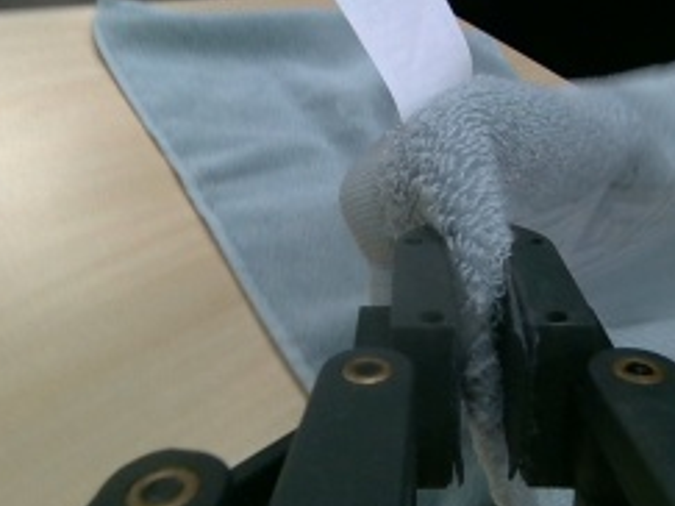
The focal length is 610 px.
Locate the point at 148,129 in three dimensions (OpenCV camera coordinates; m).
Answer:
(-0.108, -0.072, 0.363)

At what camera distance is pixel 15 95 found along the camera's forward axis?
0.36 m

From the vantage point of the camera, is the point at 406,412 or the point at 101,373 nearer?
the point at 406,412

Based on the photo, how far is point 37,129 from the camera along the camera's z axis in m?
0.34

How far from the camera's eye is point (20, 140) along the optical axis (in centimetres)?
33.0

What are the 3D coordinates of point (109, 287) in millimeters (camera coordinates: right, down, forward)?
(-97, 15, 274)

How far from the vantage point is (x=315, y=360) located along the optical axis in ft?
0.88

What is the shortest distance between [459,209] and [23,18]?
1.353ft

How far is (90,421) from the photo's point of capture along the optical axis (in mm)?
230

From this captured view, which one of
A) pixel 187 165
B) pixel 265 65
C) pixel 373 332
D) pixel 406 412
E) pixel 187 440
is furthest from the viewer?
pixel 265 65

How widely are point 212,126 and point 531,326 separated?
0.33 metres

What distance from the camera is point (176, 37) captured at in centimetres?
44.3

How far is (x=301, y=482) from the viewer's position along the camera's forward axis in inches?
2.16

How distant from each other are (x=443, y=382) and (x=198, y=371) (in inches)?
7.56

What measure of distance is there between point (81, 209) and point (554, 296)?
26.9 centimetres

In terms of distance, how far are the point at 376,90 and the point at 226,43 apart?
0.377ft

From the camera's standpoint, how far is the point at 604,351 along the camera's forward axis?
7.1cm

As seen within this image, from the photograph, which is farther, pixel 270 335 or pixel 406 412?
pixel 270 335

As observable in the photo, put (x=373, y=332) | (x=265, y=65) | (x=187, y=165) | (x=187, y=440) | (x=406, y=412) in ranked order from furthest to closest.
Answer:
(x=265, y=65) > (x=187, y=165) > (x=187, y=440) > (x=373, y=332) > (x=406, y=412)

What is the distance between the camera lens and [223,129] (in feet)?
1.24

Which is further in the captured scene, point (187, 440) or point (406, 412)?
point (187, 440)

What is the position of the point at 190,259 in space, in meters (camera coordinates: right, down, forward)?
(-0.069, 0.003, 0.297)

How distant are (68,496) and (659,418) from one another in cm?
20.3
